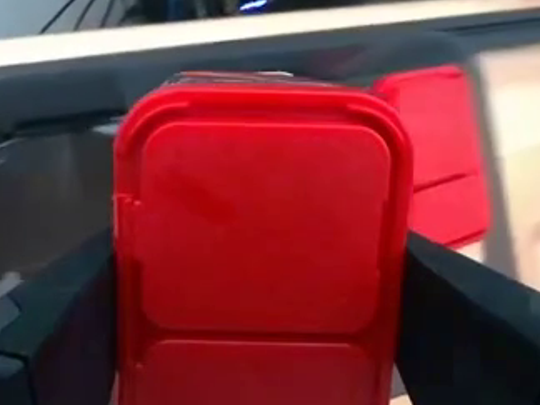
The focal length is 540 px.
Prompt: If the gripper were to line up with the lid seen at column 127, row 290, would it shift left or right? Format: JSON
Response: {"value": "left"}

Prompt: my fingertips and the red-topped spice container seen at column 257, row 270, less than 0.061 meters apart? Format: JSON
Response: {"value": true}

